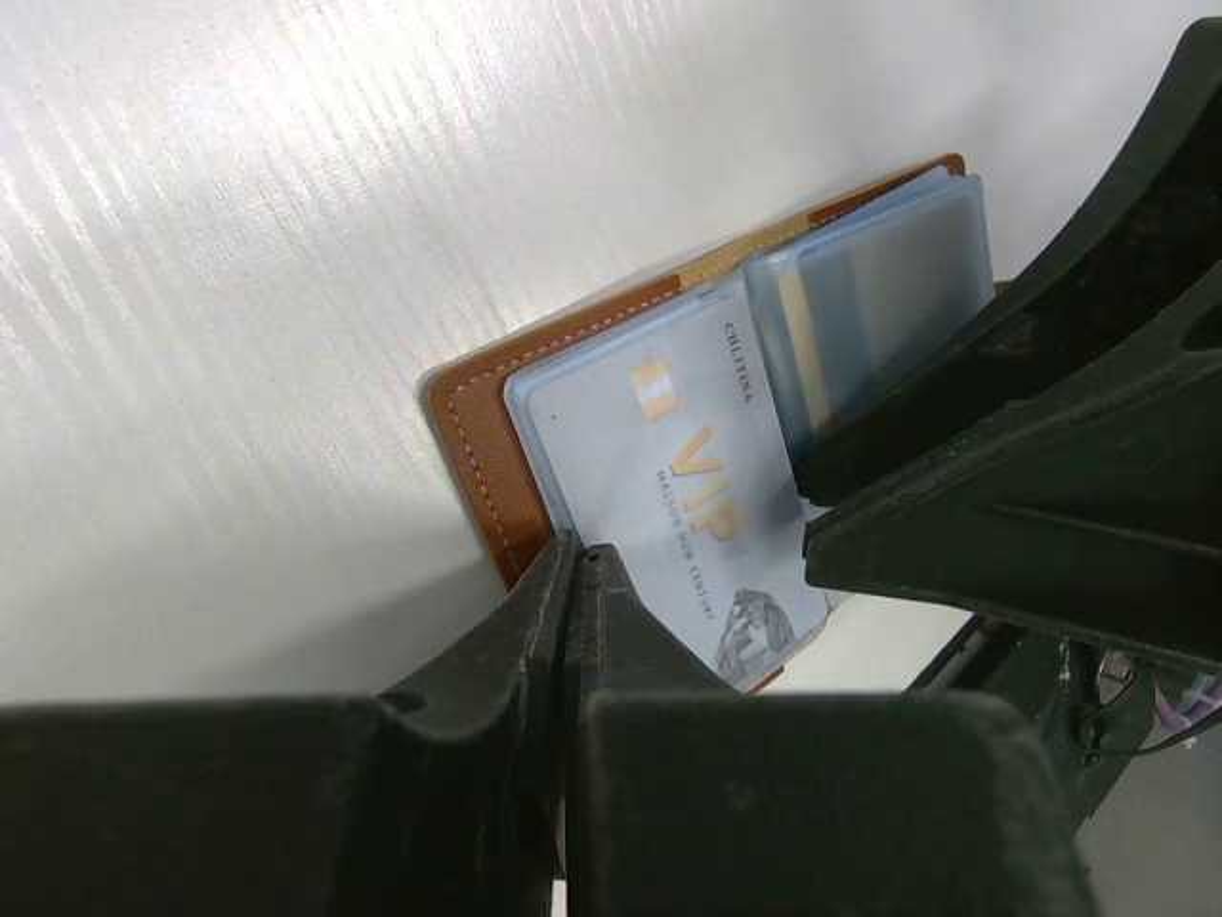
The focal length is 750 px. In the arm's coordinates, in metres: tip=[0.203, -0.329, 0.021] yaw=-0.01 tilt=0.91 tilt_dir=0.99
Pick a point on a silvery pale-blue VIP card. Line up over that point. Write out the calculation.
Silvery pale-blue VIP card: pixel (646, 425)
Where the gripper would land: (562, 552)
Error right in the image ~ 0.015 m
Error up in the image ~ 0.026 m
Image right, in the arm's axes = (cos(yaw), sin(yaw)) = (cos(-0.01), sin(-0.01)) = (1.000, -0.010)
Image up, in the arm's axes = (-sin(yaw), cos(yaw)) = (0.010, 1.000)
Move = error right * image right + error up * image up = 0.015 * (1.000, -0.010) + 0.026 * (0.010, 1.000) = (0.015, 0.026) m
New position = tip + move = (0.203, -0.329) + (0.015, 0.026) = (0.218, -0.303) m
Distance to move = sqrt(0.015**2 + 0.026**2) = 0.030 m
Lined up before the move (within 0.02 m)? 0.030 >= 0.02, so no
